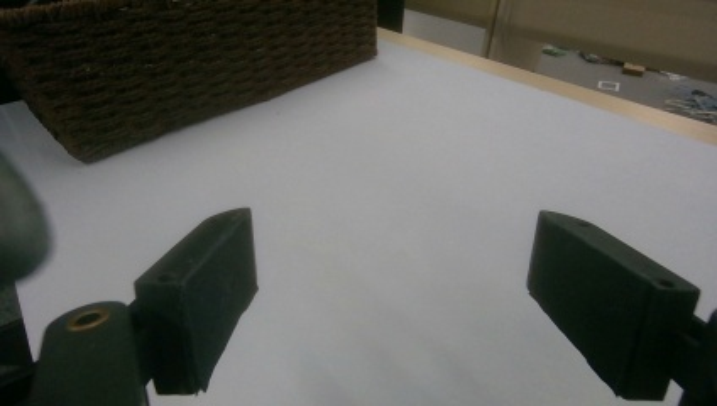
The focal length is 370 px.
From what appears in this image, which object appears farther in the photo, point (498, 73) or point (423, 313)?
point (498, 73)

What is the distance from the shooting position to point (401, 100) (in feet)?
1.345

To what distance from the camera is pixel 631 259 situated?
2.90 inches

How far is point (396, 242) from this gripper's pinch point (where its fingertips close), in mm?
141

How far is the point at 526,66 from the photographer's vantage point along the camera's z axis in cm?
202.3

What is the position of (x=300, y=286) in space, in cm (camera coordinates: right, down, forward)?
(-3.5, 5.1, 22.4)

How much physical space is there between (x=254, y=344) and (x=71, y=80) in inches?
10.17

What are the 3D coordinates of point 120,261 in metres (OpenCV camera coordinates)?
(-0.156, 0.038, 0.241)

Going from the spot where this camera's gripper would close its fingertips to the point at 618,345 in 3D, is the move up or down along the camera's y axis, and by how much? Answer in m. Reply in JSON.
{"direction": "down", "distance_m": 0.022}

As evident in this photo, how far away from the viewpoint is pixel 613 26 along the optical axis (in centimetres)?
134.8

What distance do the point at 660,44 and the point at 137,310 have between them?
5.683ft

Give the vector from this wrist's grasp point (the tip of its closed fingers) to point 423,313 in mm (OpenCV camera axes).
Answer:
(28, 56, 96)

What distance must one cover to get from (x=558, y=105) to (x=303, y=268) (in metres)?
0.334

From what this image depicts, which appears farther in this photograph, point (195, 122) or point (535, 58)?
point (535, 58)

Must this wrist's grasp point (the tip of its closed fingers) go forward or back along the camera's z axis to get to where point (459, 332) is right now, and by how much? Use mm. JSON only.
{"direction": "forward", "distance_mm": 88}

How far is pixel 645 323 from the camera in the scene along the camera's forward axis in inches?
2.64

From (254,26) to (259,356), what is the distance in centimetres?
31.7

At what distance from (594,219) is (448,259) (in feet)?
0.385

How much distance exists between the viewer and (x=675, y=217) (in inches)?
10.35

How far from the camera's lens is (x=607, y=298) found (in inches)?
2.95

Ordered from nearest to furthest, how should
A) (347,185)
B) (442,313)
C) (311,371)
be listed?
(311,371) < (442,313) < (347,185)

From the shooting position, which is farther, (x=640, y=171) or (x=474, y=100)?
(x=474, y=100)

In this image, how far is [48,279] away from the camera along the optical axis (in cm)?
23.0

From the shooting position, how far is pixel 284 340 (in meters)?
0.198

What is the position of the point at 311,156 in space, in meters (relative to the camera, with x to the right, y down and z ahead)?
(-0.041, -0.042, 0.330)

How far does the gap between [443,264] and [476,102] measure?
239 mm

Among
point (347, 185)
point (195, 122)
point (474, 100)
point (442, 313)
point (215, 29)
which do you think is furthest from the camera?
point (474, 100)
